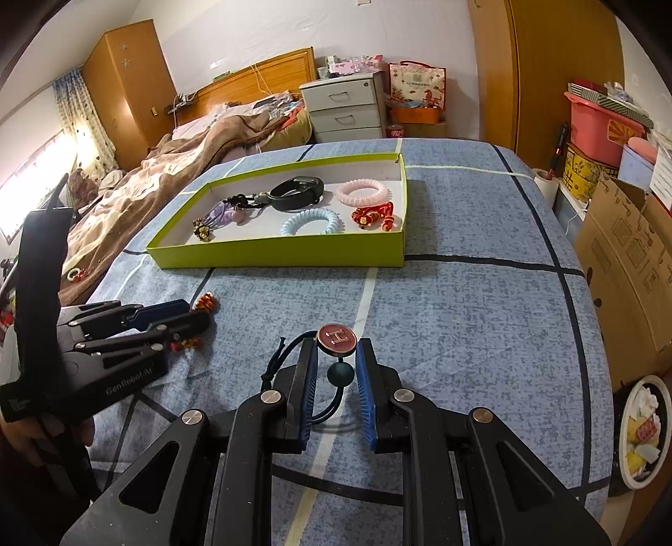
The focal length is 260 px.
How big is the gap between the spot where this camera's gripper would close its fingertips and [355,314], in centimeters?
4.5

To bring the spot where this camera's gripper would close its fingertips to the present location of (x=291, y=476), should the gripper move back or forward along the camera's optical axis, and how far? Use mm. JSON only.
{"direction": "back", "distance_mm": 24}

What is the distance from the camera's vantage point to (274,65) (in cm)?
128.0

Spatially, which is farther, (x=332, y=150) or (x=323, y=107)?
(x=323, y=107)

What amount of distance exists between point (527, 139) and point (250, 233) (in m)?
1.046

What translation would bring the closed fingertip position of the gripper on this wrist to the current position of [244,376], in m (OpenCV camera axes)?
(-0.059, 0.025, 0.024)

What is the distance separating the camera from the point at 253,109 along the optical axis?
1.320 metres

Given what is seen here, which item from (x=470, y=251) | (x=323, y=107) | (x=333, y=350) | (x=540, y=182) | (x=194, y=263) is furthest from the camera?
(x=323, y=107)

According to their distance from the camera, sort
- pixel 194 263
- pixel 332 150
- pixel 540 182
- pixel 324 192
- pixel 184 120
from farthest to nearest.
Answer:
pixel 184 120, pixel 540 182, pixel 332 150, pixel 324 192, pixel 194 263

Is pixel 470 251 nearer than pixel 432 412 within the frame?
No

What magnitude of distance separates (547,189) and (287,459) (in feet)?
3.651

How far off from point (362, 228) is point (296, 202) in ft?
0.267

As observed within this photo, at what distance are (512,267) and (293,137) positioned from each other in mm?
1282

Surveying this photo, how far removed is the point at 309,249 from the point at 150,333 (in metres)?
0.126

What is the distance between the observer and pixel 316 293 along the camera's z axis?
0.188m

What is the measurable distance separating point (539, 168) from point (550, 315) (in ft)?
3.367

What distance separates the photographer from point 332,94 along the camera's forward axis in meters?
1.075

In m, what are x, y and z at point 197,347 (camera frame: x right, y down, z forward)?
(-0.105, 0.050, 0.175)

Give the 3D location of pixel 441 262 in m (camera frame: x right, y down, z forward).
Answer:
(0.079, -0.015, 0.181)

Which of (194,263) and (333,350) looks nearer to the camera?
(333,350)

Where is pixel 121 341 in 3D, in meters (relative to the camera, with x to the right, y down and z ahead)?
(-0.125, 0.035, 0.111)

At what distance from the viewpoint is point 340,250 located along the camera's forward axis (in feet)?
0.608

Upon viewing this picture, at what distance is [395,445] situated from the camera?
64 millimetres

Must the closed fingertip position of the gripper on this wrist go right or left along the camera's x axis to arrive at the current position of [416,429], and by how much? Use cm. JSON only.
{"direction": "right", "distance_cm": 2.2}

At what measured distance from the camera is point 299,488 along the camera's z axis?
0.100m

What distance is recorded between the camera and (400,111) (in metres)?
1.247

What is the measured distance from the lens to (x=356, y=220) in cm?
22.4
